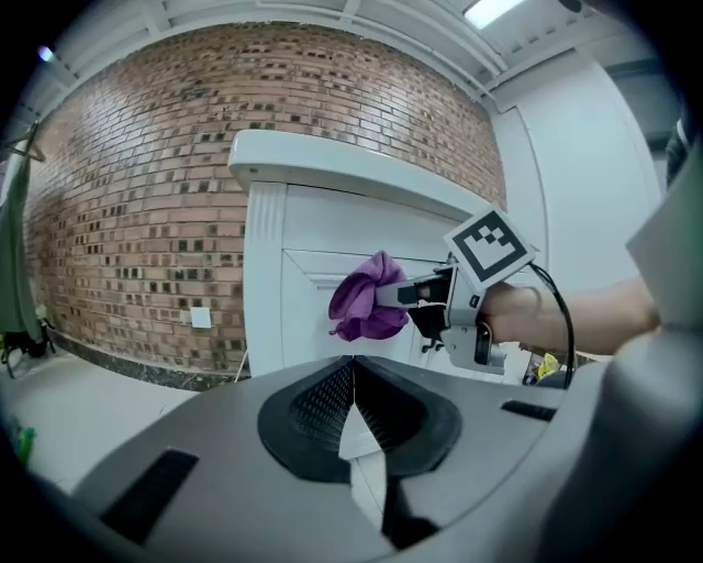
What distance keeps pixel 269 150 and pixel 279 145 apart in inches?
0.49

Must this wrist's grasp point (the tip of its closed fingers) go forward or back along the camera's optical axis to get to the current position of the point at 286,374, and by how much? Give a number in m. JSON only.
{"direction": "back", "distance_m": 0.034}

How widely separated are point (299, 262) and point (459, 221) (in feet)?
1.06

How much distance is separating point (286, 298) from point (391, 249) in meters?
0.17

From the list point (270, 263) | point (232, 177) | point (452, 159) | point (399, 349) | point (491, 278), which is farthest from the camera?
point (452, 159)

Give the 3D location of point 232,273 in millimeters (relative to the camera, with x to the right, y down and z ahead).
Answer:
(-470, -15, 570)

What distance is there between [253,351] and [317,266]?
0.15 m

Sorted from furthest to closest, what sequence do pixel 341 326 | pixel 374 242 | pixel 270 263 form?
1. pixel 374 242
2. pixel 341 326
3. pixel 270 263

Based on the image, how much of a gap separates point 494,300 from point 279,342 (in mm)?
261

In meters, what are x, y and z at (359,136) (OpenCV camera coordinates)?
(0.038, -0.671, 0.654)

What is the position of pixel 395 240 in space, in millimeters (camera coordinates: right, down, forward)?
(71, -59, 259)

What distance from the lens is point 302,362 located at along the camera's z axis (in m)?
0.23

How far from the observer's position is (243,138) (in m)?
0.14

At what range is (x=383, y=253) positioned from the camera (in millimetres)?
220

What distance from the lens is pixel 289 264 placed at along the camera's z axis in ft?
0.69

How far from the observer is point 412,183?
0.21m

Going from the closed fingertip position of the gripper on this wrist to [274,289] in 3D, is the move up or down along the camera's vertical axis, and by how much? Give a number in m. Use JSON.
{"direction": "up", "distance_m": 0.037}

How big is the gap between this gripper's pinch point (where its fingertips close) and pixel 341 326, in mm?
118

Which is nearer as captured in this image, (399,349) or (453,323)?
(453,323)

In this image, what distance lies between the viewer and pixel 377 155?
0.615ft

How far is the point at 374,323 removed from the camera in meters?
0.22

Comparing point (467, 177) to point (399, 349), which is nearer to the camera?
point (399, 349)

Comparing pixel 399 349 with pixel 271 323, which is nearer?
pixel 271 323

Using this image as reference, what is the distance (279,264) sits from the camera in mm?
206

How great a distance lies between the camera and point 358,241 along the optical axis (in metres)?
0.24

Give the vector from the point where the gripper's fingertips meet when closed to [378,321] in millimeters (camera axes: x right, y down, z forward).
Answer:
(29, 8, 113)

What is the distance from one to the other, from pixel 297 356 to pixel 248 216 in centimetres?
20.7
